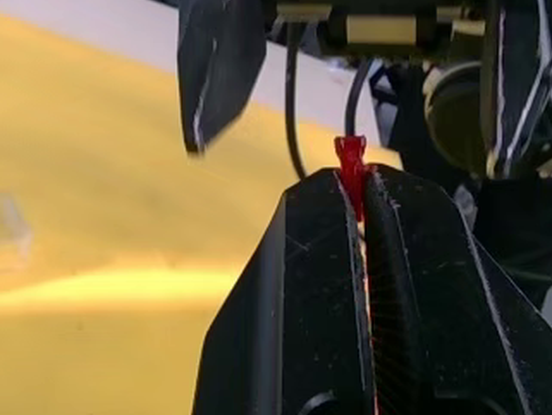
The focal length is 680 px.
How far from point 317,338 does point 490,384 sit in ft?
0.052

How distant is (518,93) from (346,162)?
56 mm

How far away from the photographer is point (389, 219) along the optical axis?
7.9 centimetres

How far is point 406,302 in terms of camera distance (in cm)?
6.7

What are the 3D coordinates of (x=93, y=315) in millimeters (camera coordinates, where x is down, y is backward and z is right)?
(53, -342, -90)

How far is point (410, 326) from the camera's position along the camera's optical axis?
0.065 metres

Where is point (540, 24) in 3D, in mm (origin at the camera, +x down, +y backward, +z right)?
(-39, -141, 57)

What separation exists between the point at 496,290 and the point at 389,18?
12.7 centimetres

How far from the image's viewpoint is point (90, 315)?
0.341m

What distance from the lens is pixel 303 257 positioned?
73 mm

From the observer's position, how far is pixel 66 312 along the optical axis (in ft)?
1.111

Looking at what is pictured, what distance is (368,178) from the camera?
9.0 centimetres

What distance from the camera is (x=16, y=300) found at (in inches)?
13.18

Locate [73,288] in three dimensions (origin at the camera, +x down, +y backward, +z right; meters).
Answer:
(0.040, -0.352, -0.104)

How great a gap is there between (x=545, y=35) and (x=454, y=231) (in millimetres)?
84

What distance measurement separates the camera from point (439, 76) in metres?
0.323

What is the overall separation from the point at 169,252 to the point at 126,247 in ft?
0.081
